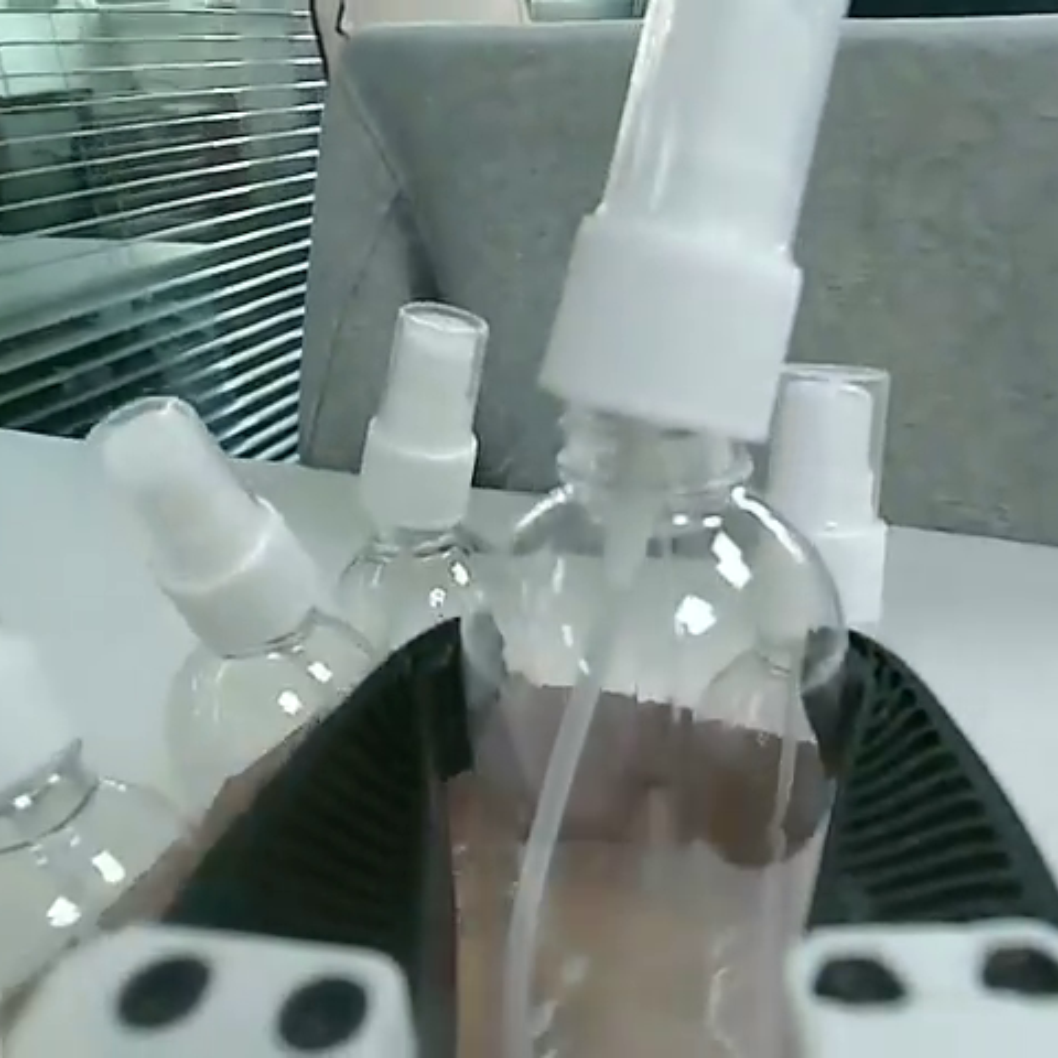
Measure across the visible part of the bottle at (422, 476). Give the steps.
Actual size ≈ 2.3 cm
Opposite edges: (360, 474), (470, 478)
Apparent size = √((470 − 360)² + (478 − 474)²) = 110 px
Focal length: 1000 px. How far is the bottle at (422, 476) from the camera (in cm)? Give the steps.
Distance from the camera = focal length × actual size ÷ apparent size = 1000 × 2.3 ÷ 110 = 20.9 cm
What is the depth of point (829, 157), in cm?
35.7
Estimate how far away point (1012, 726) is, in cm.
32.7
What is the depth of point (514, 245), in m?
0.427
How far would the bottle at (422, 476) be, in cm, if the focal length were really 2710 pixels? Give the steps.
Distance from the camera = focal length × actual size ÷ apparent size = 2710 × 2.3 ÷ 110 = 56.7 cm
